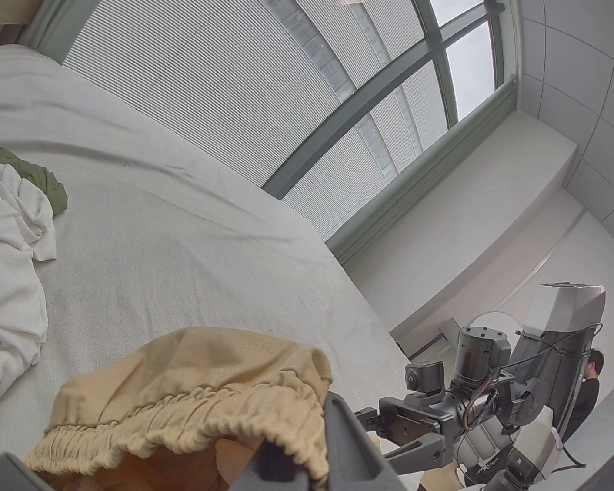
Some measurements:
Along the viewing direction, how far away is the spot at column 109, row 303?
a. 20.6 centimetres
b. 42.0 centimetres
a.
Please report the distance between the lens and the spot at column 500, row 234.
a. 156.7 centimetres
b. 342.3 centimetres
a.
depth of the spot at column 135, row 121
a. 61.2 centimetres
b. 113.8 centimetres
a.
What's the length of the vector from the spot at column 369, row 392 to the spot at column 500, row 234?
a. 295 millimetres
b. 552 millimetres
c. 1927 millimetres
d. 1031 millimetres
c.
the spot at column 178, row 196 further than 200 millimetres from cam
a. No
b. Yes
b.
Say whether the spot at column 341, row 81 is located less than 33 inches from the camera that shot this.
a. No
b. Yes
a.
